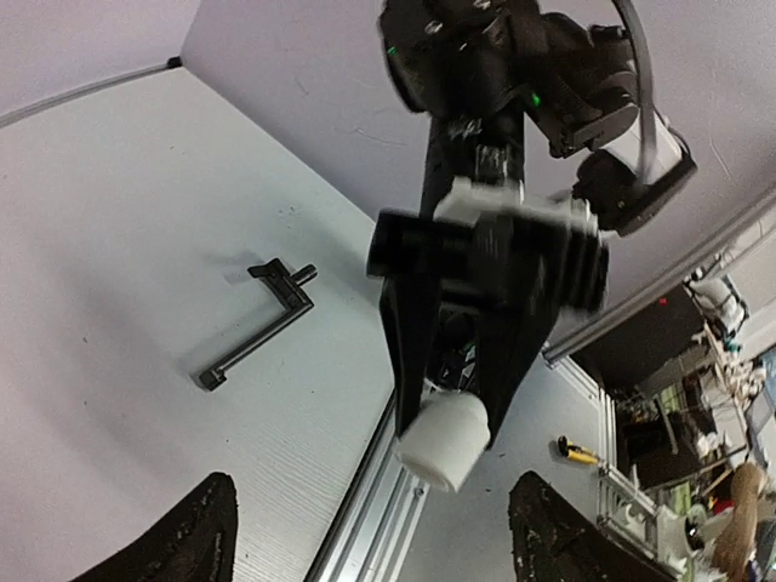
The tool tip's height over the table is 341 mm.
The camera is 429 mm above the table.
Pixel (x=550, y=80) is 419 mm above the table.
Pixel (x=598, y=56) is 451 mm above the table.
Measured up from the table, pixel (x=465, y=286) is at 332 mm.
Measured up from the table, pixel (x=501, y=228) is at 360 mm.
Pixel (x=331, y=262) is 0 mm above the table.
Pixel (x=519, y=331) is 338 mm above the table.
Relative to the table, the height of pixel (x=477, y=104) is 386 mm.
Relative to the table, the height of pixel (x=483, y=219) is 357 mm.
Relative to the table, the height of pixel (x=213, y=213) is 0 mm.
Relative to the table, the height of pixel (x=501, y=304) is 337 mm.
